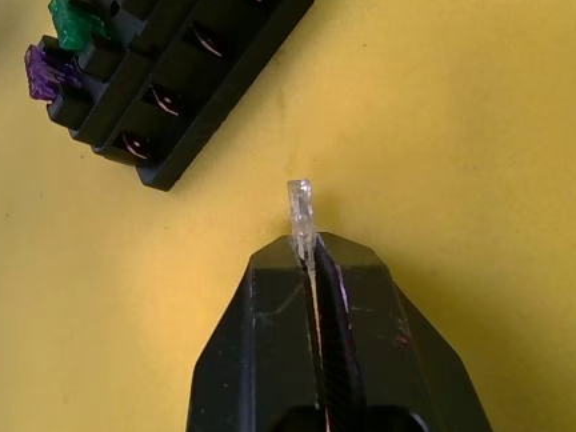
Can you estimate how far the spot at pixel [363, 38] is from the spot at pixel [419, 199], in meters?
roughly 0.038 m

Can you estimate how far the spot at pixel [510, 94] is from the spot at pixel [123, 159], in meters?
roughly 0.098 m

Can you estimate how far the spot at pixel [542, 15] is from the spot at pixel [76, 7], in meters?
roughly 0.106 m

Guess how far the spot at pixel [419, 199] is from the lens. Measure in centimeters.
roughly 9.7 cm

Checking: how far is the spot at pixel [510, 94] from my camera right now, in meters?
roughly 0.089 m

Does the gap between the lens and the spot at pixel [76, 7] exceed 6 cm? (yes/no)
yes

